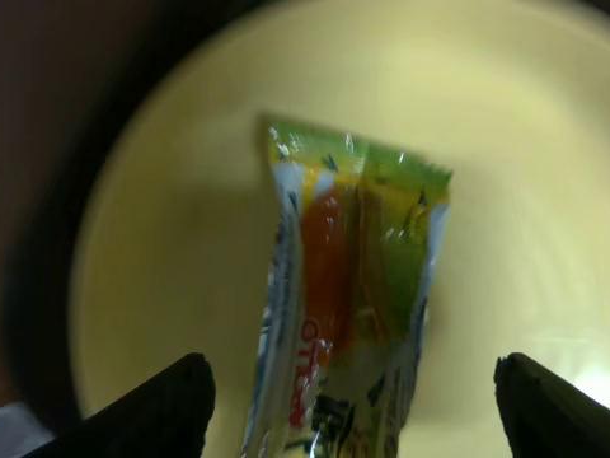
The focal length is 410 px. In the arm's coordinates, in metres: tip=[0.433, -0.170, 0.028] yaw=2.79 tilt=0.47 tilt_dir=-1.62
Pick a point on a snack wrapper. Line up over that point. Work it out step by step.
Snack wrapper: pixel (362, 191)
Where the gripper would land: (355, 360)
Offset right in the image ≈ 0.001 m
Offset up in the image ≈ 0.044 m
Image right, in the arm's axes = (cos(yaw), sin(yaw)) = (cos(2.79), sin(2.79)) = (-0.939, 0.344)
Image up, in the arm's axes = (-sin(yaw), cos(yaw)) = (-0.344, -0.939)
Move = offset right × image right + offset up × image up = 0.001 × (-0.939, 0.344) + 0.044 × (-0.344, -0.939) = (-0.016, -0.041) m
Goal = tip + move = (0.433, -0.170) + (-0.016, -0.041) = (0.417, -0.211) m
Length of the move = √((-0.016)² + (-0.041)²) = 0.044 m
Already lined up (within 0.02 m)? 0.044 ≥ 0.02, so no
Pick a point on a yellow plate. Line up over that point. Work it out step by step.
Yellow plate: pixel (596, 271)
Where the gripper would land: (355, 360)
Offset right in the image ≈ 0.065 m
Offset up in the image ≈ 0.023 m
Image right, in the arm's axes = (cos(yaw), sin(yaw)) = (cos(2.79), sin(2.79)) = (-0.939, 0.344)
Image up, in the arm's axes = (-sin(yaw), cos(yaw)) = (-0.344, -0.939)
Move = offset right × image right + offset up × image up = 0.065 × (-0.939, 0.344) + 0.023 × (-0.344, -0.939) = (-0.069, 0.001) m
Goal = tip + move = (0.433, -0.170) + (-0.069, 0.001) = (0.364, -0.169) m
Length of the move = √((-0.069)² + 0.001²) = 0.069 m
Already lined up (within 0.02 m)? 0.069 ≥ 0.02, so no
